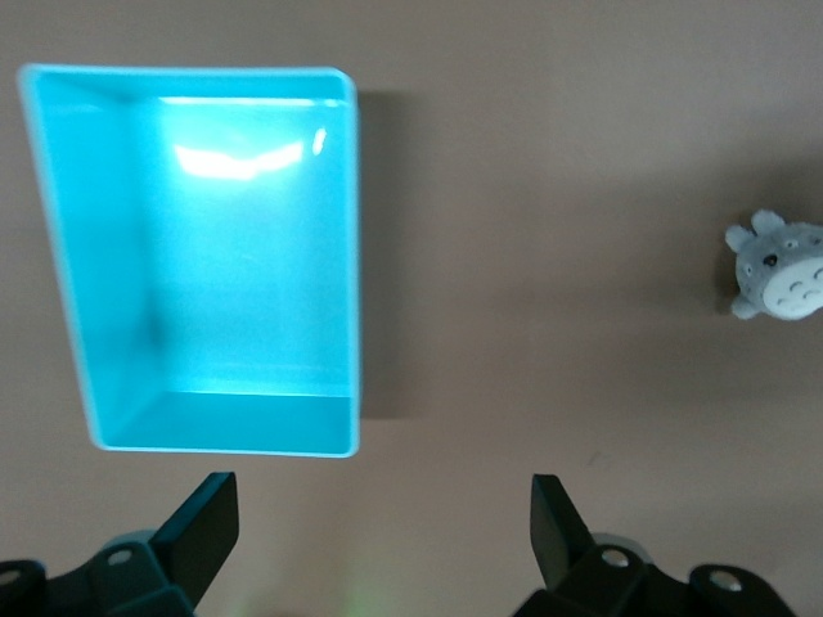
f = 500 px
1. How far must you still advance to be level with the blue container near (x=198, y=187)? Reply in plain English.
Around 32.9 centimeters forward.
2. Along the approach axis only, how far from the fingertips to the plush toy? Reply in plain English.
28.5 centimeters along the approach axis.
3. Vertically, in the tool's frame, how far is it from the tool tip's line to the plush toy? Reply in plain English.
I'd say 8.9 centimeters up.
